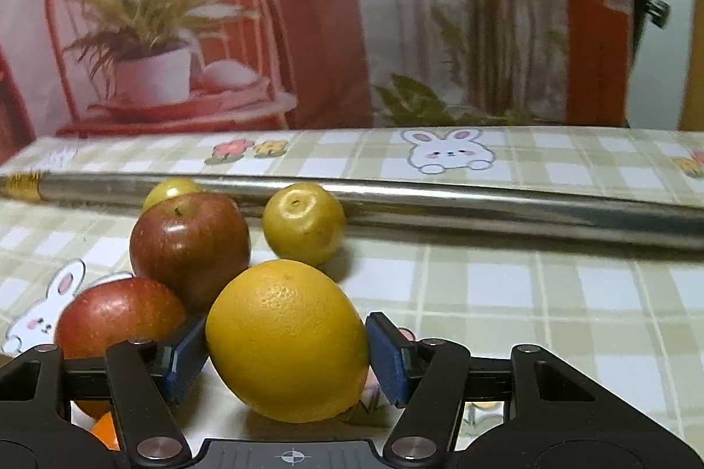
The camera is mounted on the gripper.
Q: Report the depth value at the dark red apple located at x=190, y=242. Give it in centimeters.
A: Around 21.1 centimeters.
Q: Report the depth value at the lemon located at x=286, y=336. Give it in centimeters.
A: Around 11.9 centimeters.
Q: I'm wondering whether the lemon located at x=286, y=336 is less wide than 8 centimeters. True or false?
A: True.
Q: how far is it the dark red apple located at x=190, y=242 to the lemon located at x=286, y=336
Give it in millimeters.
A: Around 106 millimeters.
